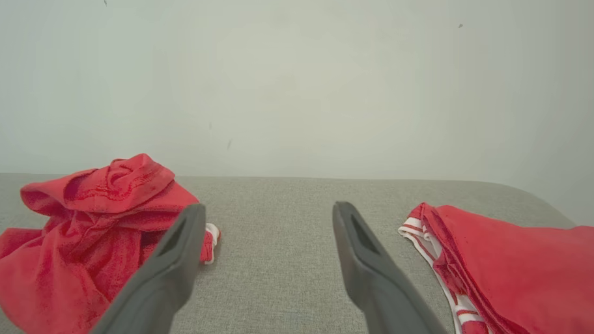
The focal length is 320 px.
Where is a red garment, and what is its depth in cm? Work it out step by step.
Position in the image: (58, 269)
Endpoints: (10, 318), (142, 154)
Size in pixels = √((142 - 10)² + (318 - 154)²) = 211 px
Actual size ≈ 13.7 cm
Depth = focal length · actual size / size in pixels = 320 · 13.7 / 211 = 20.8 cm
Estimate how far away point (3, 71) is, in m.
0.580
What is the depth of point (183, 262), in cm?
8.7
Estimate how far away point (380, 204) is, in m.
0.387
